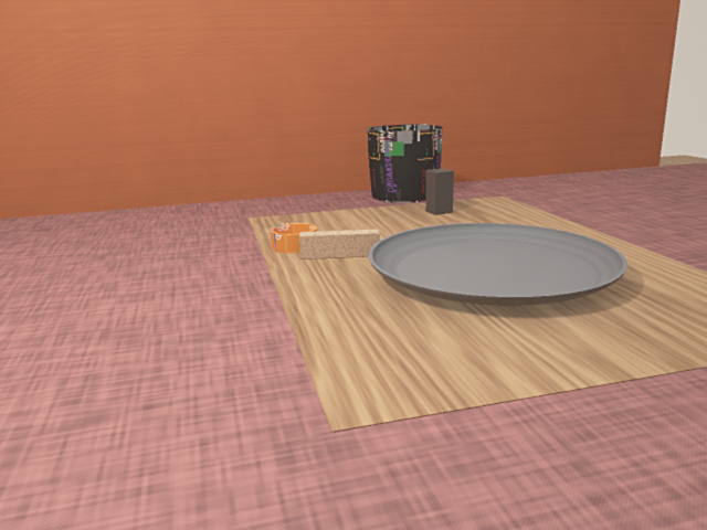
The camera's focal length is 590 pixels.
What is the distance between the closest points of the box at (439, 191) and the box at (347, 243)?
160 millimeters
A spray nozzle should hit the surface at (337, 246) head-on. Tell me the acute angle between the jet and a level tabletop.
0°
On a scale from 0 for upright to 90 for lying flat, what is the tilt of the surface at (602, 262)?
61°
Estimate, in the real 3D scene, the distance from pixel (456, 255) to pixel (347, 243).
98 millimeters
